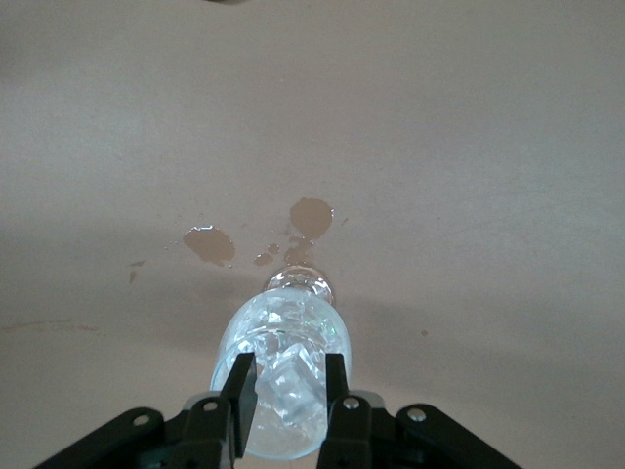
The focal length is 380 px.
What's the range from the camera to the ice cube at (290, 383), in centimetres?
Roughly 19.6 centimetres
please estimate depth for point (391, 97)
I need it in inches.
Roughly 14.3 inches
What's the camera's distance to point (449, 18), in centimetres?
Roughly 35.9 centimetres
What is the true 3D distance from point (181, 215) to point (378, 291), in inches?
Roughly 8.2 inches
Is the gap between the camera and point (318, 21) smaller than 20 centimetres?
Nope
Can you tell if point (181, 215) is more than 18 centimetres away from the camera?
Yep
